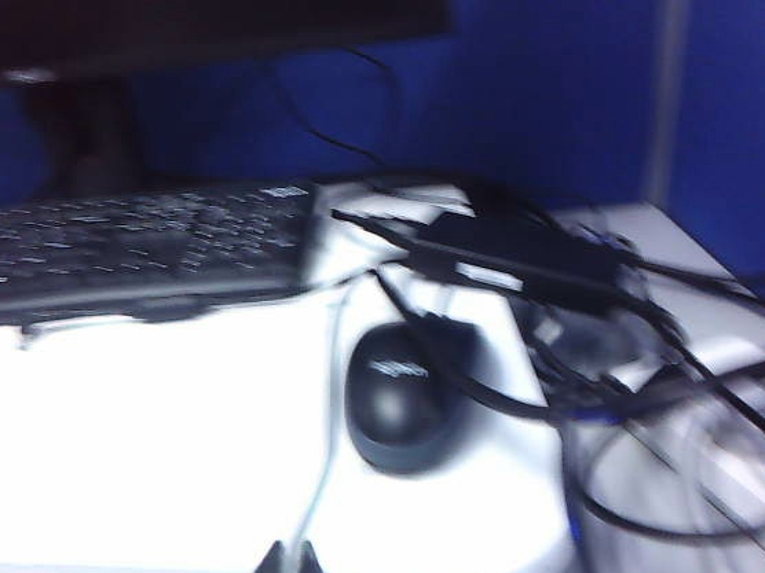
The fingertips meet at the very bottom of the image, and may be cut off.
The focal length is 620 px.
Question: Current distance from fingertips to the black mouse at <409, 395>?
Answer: 16.5 centimeters

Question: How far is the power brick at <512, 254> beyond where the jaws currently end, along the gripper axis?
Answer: 28.5 centimeters

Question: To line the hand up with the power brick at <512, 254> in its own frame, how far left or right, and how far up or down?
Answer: 10.4 centimeters right, 9.3 centimeters down

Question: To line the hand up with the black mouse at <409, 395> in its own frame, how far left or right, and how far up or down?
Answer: 3.1 centimeters right, 8.4 centimeters down

